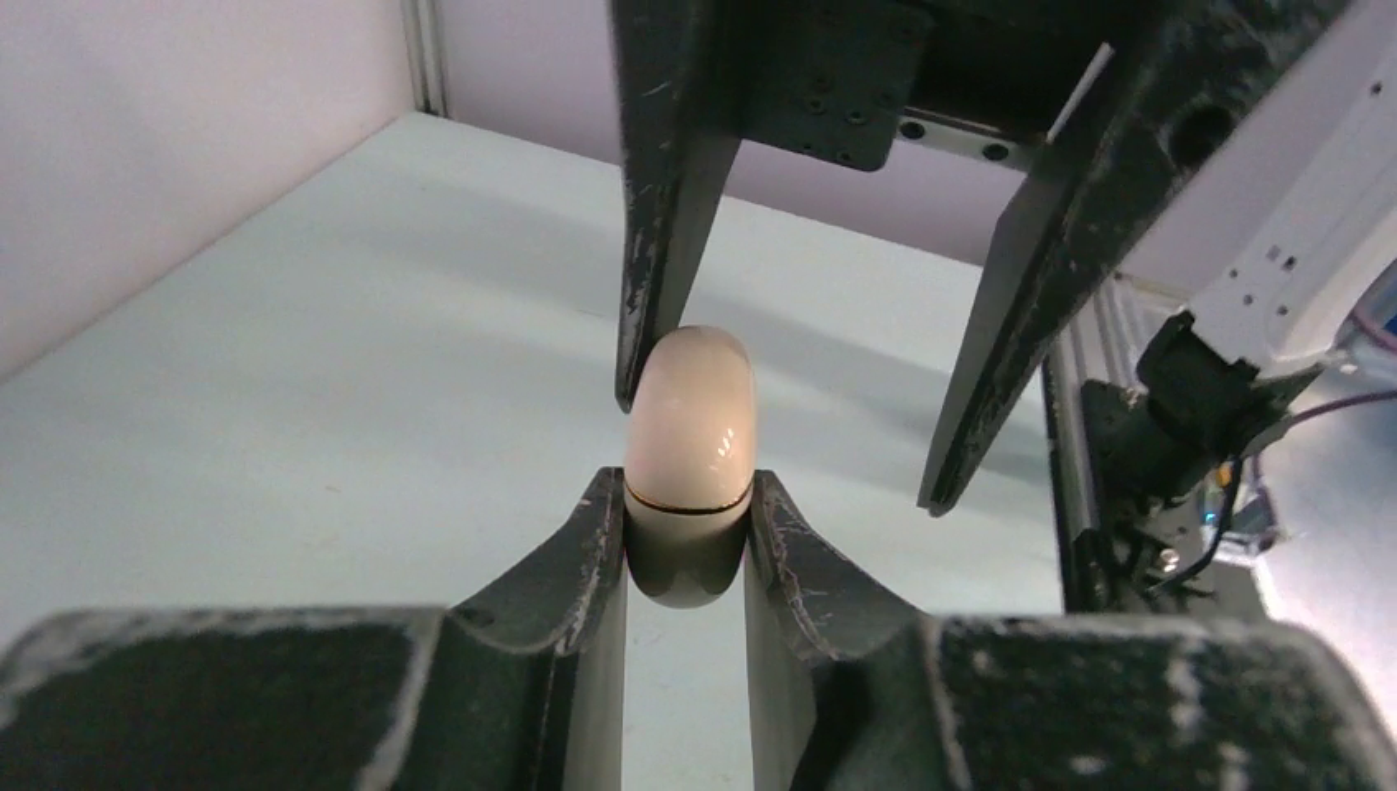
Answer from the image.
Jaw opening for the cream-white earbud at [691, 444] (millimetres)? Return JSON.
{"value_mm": 22}
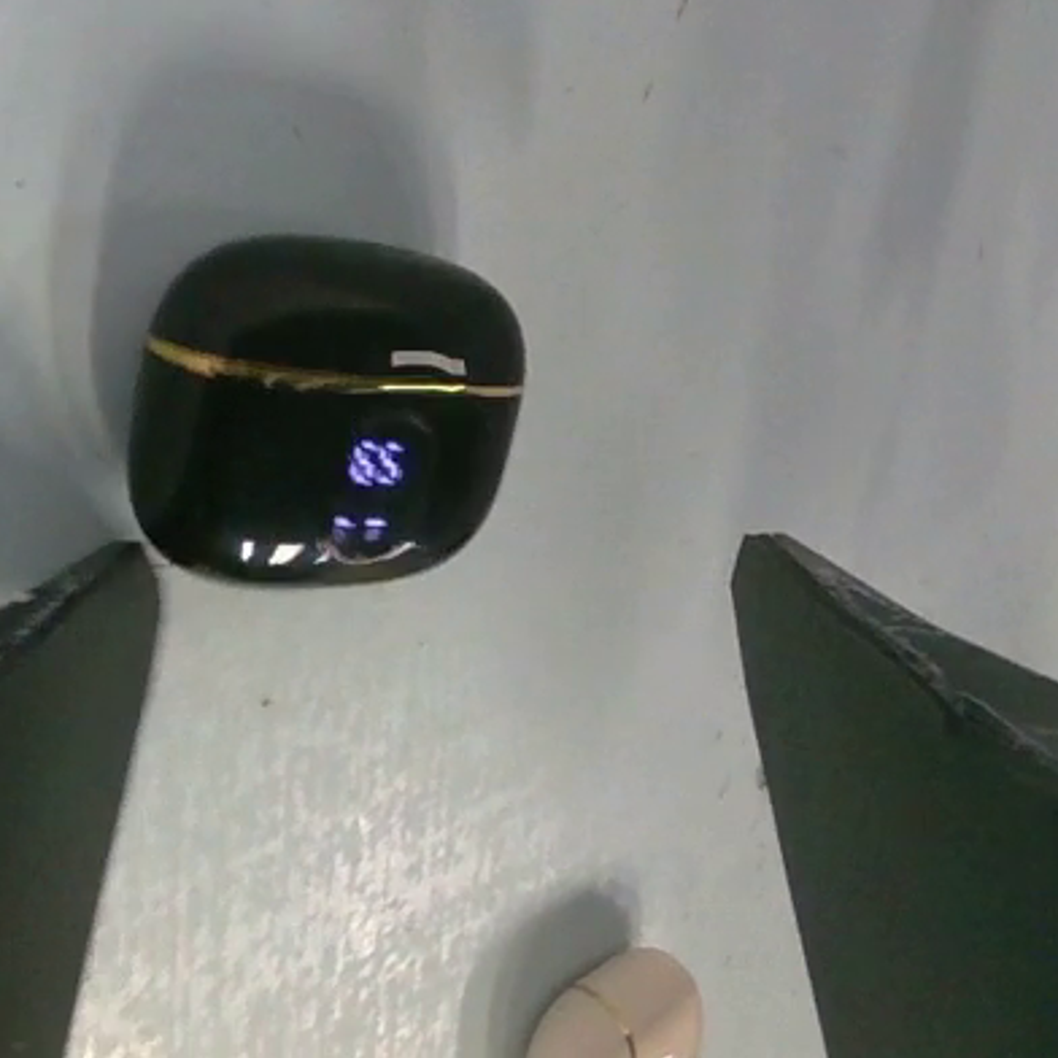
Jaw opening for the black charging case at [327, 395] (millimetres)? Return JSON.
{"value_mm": 48}
